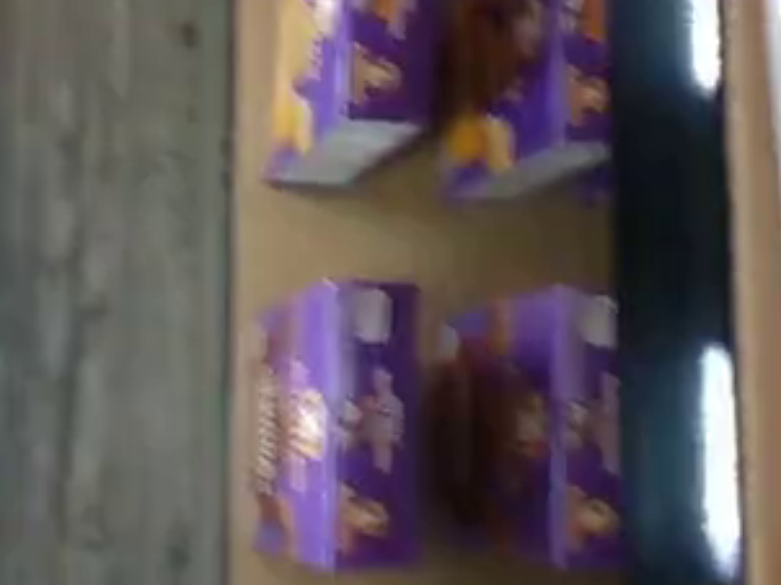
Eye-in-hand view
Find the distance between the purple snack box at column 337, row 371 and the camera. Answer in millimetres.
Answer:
751
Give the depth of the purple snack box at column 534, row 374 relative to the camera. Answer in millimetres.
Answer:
803
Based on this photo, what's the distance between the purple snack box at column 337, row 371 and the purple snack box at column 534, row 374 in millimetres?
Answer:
115
